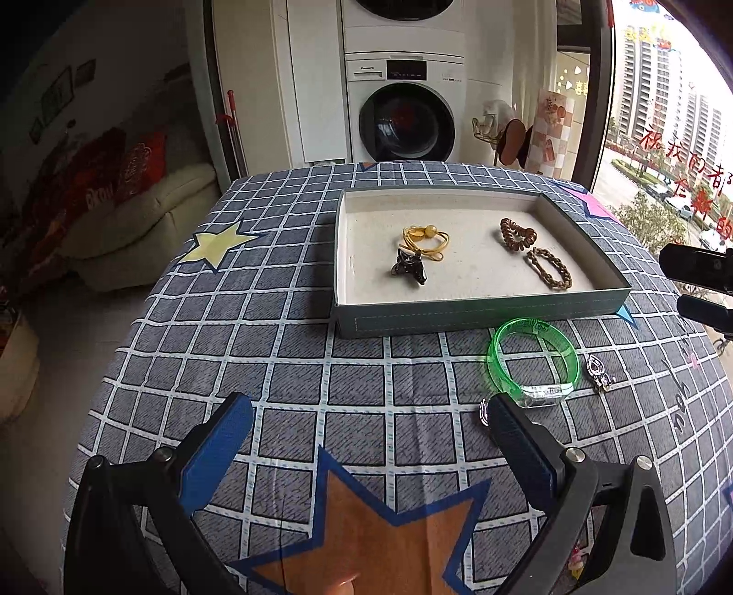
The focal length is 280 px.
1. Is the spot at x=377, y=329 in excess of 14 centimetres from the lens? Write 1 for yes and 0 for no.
1
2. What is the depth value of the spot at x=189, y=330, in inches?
About 9.0 inches
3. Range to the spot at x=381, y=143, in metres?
About 1.241 metres
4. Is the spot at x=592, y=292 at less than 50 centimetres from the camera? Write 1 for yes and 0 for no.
1
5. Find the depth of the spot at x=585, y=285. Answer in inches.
About 9.4 inches
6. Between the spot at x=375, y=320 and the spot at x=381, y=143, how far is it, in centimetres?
About 135.2 centimetres
